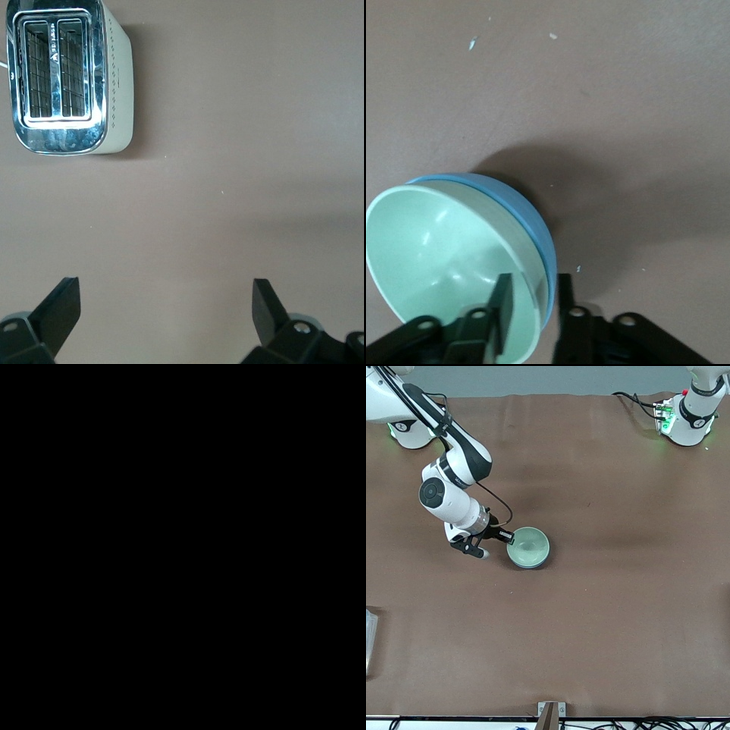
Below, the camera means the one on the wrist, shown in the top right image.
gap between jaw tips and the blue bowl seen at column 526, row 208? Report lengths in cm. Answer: 4.6cm.
